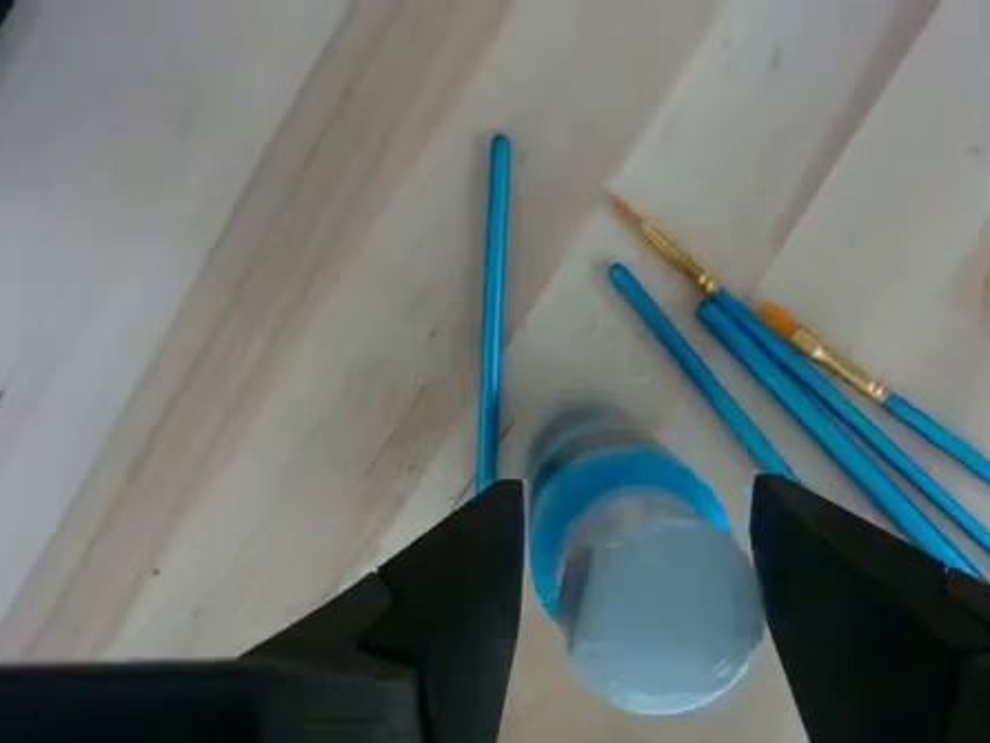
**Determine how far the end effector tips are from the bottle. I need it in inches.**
0.7

